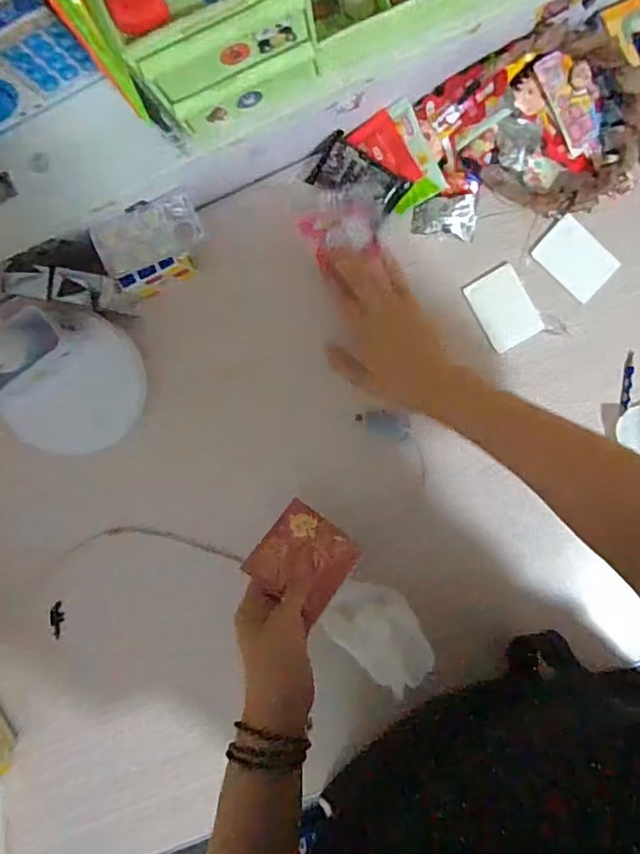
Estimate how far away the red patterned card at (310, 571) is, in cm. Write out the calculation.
Opposite edges: (332, 522), (271, 598)
True size ≈ 8.7 cm
Size in the image = √((332 − 271)² + (598 − 522)²) = 97 px
Focal length ≈ 570 px
Depth = focal length × true size ÷ size in the image = 570 × 8.7 ÷ 97 = 51.1 cm
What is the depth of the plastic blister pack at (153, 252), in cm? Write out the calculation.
Opposite edges: (103, 269), (200, 221)
True size ≈ 9.5 cm
Size in the image = √((200 − 103)² + (269 − 221)²) = 108 px
Depth = focal length × true size ÷ size in the image = 570 × 9.5 ÷ 108 = 50.1 cm
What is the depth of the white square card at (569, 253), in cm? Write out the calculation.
Opposite edges: (546, 231), (604, 286)
True size ≈ 7.6 cm
Size in the image = √((604 − 546)² + (286 − 231)²) = 80 px
Depth = focal length × true size ÷ size in the image = 570 × 7.6 ÷ 80 = 54.1 cm
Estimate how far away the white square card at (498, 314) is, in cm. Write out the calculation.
Opposite edges: (484, 275), (523, 343)
True size ≈ 7.6 cm
Size in the image = √((523 − 484)² + (343 − 275)²) = 78 px
Depth = focal length × true size ÷ size in the image = 570 × 7.6 ÷ 78 = 55.5 cm
